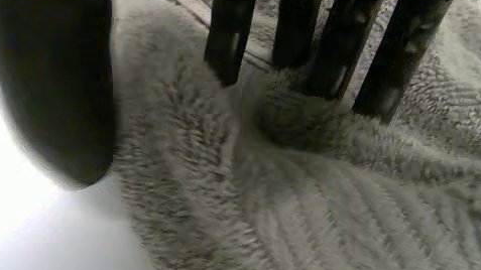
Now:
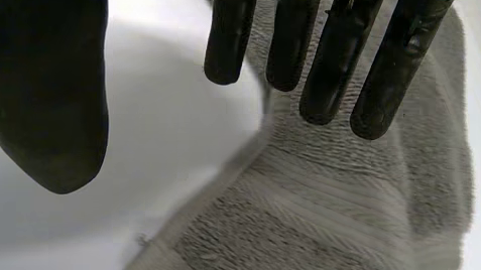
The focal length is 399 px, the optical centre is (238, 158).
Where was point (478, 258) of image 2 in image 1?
out of view
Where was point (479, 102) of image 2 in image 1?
out of view
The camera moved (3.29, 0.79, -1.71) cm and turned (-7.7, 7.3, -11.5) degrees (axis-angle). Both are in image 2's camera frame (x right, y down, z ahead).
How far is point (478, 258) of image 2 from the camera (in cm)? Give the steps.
In image 1: out of view, so can't triangulate
Depth ≈ 33.2 cm
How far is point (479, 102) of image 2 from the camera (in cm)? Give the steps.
In image 1: out of view, so can't triangulate
Depth ≈ 48.3 cm
